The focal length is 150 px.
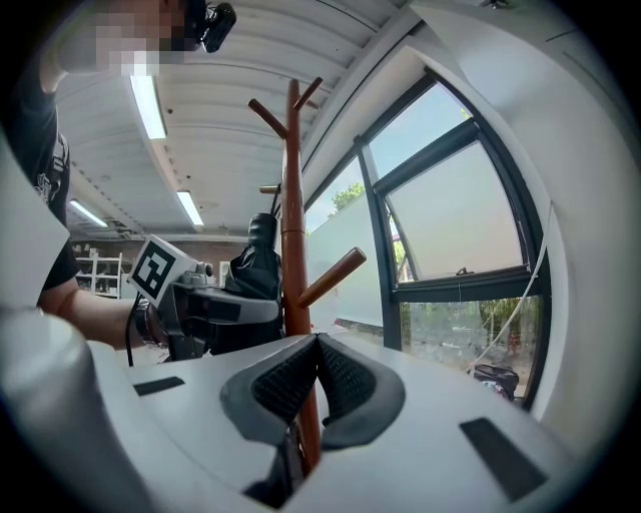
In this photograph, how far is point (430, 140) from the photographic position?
29.11 inches

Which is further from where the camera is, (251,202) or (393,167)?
(251,202)

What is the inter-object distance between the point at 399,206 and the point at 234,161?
6.909ft

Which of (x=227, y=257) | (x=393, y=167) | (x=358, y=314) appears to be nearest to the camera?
(x=393, y=167)

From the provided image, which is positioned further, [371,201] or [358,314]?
[358,314]

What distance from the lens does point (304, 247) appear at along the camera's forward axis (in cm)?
20.0

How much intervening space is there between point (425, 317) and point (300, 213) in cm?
116.8

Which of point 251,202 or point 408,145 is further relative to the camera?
point 251,202

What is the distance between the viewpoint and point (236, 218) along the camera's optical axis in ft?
10.555

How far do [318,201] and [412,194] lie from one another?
1496 mm

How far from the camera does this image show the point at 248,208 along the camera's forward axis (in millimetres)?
2952

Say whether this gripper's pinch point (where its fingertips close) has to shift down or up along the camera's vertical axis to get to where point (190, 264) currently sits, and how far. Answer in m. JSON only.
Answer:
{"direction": "up", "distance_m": 0.045}

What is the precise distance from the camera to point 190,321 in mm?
131

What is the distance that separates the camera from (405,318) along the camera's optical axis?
1005 millimetres

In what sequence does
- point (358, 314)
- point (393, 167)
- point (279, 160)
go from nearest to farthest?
point (393, 167) < point (358, 314) < point (279, 160)

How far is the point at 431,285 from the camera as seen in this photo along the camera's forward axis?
0.778 metres

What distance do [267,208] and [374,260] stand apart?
2.658m

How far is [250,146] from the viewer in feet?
5.035

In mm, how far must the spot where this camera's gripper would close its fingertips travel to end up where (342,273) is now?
60

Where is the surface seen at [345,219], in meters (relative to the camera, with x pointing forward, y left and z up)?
(1.624, -0.273, 0.417)

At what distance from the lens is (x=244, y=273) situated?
0.165m

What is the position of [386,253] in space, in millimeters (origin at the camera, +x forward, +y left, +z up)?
(1035, -473, 27)

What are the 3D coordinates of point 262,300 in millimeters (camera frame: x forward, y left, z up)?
(154, 62, -46)

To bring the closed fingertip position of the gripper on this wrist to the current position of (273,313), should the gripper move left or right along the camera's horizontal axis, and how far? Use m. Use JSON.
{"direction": "left", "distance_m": 0.043}

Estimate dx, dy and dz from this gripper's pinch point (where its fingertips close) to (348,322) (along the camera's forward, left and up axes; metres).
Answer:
(1.454, -0.310, -0.648)

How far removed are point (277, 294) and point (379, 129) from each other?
5.477ft

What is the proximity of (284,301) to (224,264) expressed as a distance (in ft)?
13.177
